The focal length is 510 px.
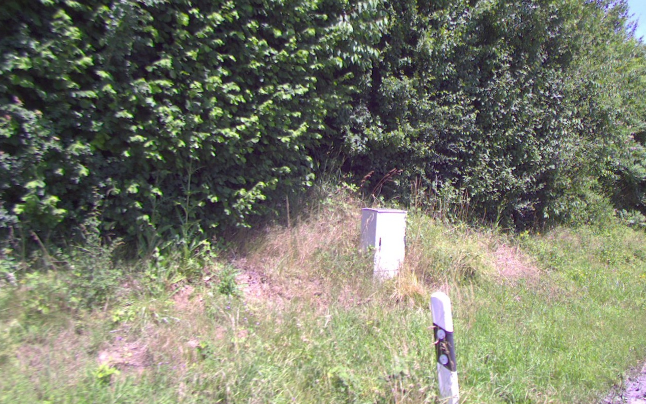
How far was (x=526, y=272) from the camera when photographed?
9219mm

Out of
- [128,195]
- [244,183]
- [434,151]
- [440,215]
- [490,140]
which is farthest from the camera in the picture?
[490,140]

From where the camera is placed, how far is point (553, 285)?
896cm

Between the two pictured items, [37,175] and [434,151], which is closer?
[37,175]

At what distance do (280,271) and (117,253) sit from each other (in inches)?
73.7

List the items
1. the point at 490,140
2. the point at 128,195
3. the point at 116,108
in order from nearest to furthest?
the point at 116,108, the point at 128,195, the point at 490,140

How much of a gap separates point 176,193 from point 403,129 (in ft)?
14.6

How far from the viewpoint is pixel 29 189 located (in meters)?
4.95

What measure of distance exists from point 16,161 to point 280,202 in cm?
359

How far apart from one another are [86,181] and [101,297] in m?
1.14

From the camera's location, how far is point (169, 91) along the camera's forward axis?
201 inches

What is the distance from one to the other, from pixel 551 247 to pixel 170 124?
848 cm

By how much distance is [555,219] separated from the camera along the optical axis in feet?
42.2

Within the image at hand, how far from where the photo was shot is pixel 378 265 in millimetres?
6793

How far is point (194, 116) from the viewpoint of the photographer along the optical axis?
18.5ft

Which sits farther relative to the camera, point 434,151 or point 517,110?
point 517,110

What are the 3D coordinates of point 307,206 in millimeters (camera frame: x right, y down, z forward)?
(-238, 65, 8155)

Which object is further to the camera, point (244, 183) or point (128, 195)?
point (244, 183)

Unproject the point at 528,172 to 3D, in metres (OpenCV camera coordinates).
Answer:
(4.53, -0.62, 10.91)

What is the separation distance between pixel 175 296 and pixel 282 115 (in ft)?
8.78

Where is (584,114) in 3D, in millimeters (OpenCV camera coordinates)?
(6553, -2103, 12389)

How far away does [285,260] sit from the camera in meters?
6.47

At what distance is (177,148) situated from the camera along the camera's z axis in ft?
17.5
